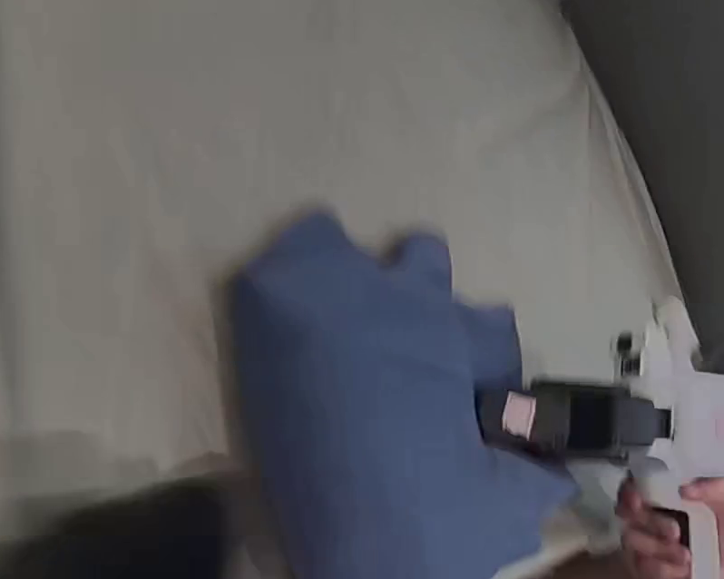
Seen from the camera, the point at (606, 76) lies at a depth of 117.3 centimetres.
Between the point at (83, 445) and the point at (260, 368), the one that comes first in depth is the point at (83, 445).
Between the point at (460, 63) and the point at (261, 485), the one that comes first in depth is the point at (261, 485).
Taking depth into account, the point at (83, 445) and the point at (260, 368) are 7.6 centimetres apart.
